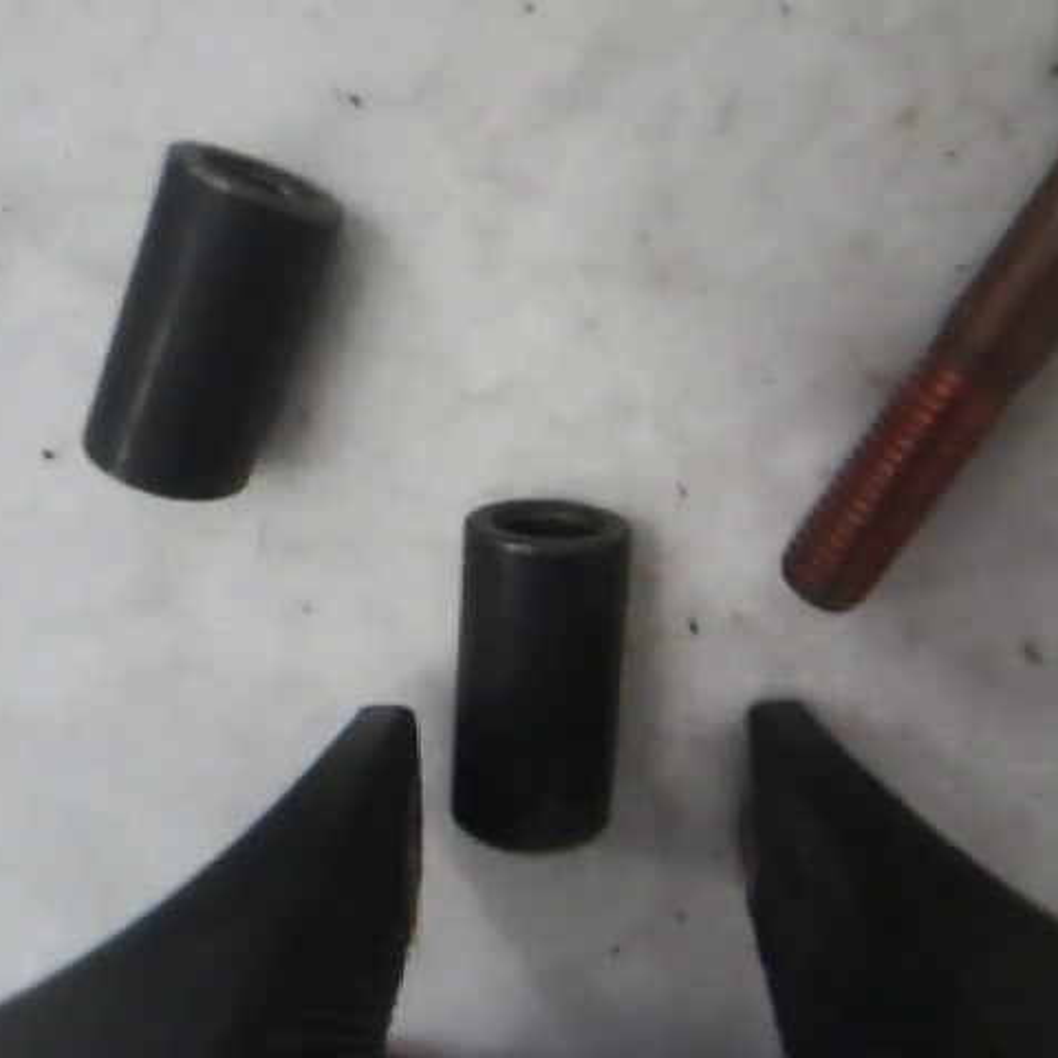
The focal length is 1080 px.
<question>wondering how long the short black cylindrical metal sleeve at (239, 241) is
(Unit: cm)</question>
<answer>I'd say 3.5 centimetres.</answer>
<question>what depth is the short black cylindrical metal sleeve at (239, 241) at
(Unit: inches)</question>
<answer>4.1 inches.</answer>
